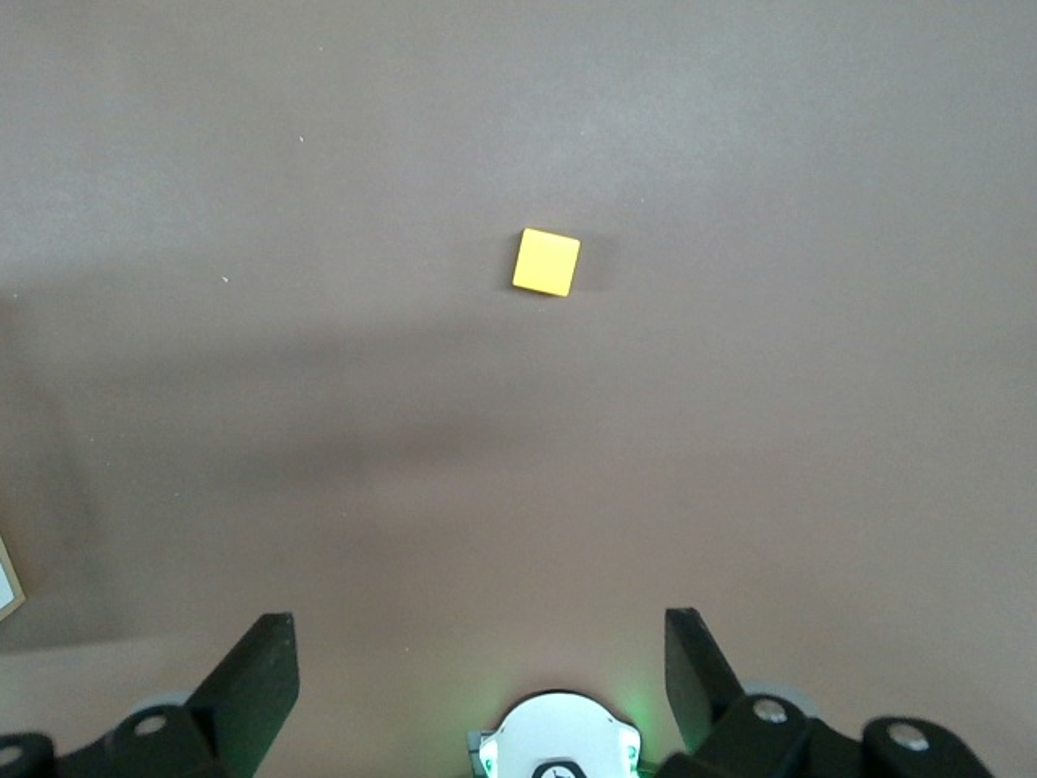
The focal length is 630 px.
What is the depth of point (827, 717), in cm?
73.6
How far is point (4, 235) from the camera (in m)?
0.591
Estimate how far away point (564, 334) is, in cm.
61.3
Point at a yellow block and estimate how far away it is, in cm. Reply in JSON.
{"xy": [545, 266], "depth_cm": 56.1}
